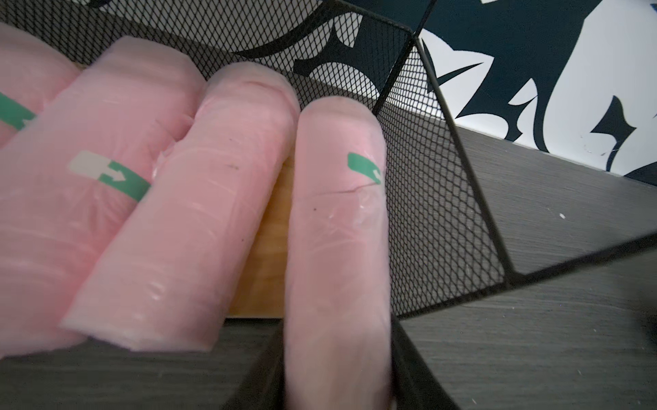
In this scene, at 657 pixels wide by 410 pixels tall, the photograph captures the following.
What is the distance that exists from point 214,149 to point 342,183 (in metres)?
0.063

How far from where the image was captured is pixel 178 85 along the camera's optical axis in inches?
5.03

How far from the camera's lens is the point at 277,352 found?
75 mm

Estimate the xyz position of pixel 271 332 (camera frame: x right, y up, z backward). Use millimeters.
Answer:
(-35, -70, -127)

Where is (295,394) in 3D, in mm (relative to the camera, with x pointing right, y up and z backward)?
(-11, -51, -64)

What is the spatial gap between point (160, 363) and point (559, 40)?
0.447 m

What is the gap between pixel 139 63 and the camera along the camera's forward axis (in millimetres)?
122

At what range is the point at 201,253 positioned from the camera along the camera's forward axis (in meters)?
0.086

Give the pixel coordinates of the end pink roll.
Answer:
(338,231)

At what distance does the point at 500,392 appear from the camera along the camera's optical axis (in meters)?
0.148

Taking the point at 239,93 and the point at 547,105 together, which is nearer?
the point at 239,93

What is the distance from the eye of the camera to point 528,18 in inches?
9.70

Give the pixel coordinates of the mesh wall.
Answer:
(419, 178)

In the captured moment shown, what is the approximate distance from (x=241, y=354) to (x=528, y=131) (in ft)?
1.504

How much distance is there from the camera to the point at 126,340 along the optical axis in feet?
0.228

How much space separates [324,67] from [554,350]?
0.334m

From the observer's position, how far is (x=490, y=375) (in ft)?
0.498

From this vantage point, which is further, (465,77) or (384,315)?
(465,77)

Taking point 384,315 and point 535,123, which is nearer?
point 384,315
